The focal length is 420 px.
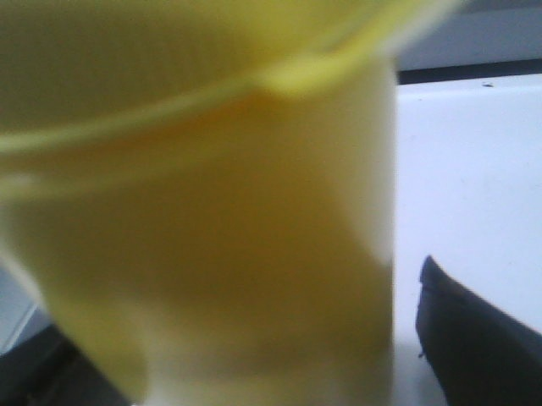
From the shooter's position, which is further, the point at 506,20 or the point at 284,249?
the point at 506,20

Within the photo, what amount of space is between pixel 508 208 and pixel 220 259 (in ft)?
0.47

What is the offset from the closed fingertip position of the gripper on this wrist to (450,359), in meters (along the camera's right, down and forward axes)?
(0.039, 0.006, -0.020)

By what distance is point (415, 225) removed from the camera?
210 millimetres

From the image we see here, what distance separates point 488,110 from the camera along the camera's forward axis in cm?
27.2

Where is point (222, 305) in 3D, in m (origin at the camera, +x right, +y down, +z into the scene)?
(-0.021, 0.052, 0.193)

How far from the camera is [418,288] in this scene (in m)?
0.18

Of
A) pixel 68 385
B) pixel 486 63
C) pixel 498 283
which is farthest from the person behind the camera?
pixel 486 63

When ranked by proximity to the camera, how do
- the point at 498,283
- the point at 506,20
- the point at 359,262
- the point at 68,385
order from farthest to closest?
the point at 506,20 > the point at 359,262 > the point at 498,283 > the point at 68,385

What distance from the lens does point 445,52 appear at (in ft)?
0.95

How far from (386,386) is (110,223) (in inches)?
5.89

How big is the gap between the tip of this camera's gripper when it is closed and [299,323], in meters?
0.08

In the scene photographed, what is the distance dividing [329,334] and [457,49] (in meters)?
0.22

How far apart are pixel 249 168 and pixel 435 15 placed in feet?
0.54

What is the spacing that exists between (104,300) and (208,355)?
93mm

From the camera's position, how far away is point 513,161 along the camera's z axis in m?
0.23

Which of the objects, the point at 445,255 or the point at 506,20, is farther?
the point at 506,20

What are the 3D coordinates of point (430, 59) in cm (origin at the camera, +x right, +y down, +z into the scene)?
(11.4, -9.4, 29.5)

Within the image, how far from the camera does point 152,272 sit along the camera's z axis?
0.20m

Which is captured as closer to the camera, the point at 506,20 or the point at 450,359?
the point at 450,359

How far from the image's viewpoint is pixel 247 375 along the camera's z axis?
17.6 cm

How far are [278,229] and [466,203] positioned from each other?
97 millimetres

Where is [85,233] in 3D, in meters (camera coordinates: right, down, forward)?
(-0.094, 0.021, 0.215)

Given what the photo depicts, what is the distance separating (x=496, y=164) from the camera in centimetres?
23.3

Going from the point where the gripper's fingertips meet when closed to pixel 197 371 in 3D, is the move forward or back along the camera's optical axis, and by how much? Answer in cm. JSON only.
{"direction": "forward", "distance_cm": 5.7}

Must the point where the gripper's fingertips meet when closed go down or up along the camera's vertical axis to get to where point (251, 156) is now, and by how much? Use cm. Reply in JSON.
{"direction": "up", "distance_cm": 5.2}

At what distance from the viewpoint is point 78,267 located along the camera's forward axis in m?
0.21
